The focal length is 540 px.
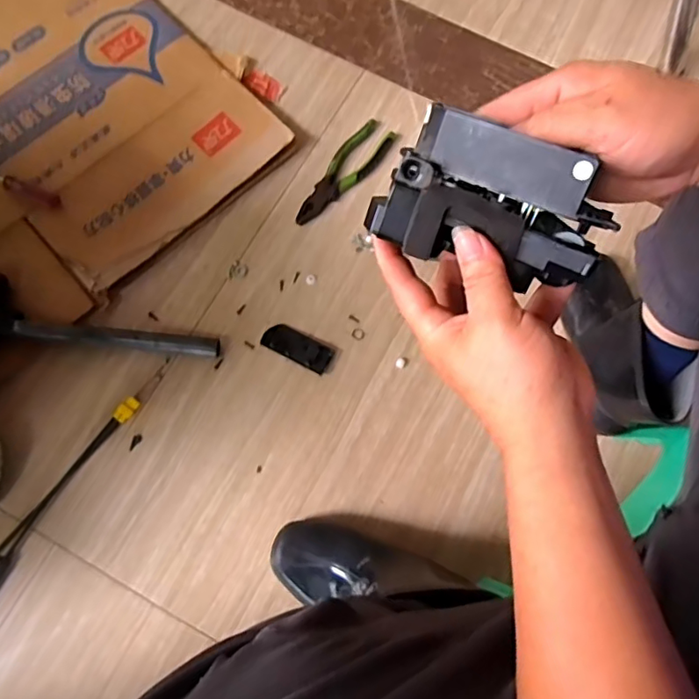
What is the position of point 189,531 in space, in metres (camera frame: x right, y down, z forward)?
(-0.202, 0.230, 0.687)

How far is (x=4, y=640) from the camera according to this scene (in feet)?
2.191

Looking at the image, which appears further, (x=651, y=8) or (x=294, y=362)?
(x=651, y=8)

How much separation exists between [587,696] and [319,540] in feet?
1.414

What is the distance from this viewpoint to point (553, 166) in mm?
281

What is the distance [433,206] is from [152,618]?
2.008ft

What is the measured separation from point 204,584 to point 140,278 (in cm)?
41.4

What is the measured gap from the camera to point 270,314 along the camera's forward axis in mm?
755

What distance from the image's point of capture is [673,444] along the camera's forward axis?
22.38 inches

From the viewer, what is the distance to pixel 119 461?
706 millimetres

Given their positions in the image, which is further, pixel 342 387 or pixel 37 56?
pixel 37 56

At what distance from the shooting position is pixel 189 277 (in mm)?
765

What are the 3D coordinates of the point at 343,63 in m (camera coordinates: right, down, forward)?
(-0.009, -0.457, 0.870)

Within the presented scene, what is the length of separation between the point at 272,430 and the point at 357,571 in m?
0.208

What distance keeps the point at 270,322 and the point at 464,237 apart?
492 mm

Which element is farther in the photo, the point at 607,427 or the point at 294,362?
the point at 294,362

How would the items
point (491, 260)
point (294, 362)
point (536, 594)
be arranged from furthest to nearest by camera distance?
point (294, 362) > point (491, 260) > point (536, 594)

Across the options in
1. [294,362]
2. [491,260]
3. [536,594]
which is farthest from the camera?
[294,362]

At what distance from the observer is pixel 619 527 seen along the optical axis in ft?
0.863

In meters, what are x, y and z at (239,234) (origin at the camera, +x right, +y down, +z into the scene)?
(-0.158, -0.166, 0.782)

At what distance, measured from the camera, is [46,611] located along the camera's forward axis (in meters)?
0.672

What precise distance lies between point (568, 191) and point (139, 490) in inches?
24.75

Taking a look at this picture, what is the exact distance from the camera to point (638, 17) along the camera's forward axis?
888 mm
